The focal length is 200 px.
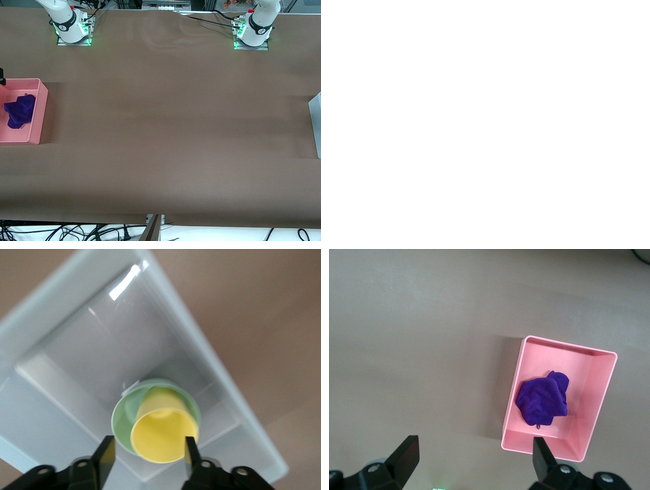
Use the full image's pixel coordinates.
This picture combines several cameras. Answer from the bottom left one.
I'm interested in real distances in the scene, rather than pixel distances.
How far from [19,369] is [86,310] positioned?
13.4 cm

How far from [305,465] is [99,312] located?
1.533 feet

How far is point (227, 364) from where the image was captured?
11.51 inches

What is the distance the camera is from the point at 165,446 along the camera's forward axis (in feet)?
0.832

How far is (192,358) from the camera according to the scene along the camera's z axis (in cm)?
28.5

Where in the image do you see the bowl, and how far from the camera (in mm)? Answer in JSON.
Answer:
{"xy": [125, 409], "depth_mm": 307}

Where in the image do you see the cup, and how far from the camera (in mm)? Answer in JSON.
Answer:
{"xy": [163, 430], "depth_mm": 277}

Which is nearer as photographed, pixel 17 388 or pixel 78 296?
pixel 78 296

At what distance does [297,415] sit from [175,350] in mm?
247

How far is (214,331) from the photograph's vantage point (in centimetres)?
27.3

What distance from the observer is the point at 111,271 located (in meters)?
0.228

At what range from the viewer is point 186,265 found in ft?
0.791

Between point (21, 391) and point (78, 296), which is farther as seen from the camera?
point (21, 391)

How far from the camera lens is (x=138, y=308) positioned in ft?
0.839

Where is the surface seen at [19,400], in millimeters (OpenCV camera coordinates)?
(-202, 41, 273)

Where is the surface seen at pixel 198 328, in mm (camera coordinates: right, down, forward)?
(51, -61, 270)

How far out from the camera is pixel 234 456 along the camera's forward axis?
0.984 feet

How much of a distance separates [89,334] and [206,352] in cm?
16.8

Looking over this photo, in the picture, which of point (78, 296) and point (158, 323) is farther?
point (158, 323)
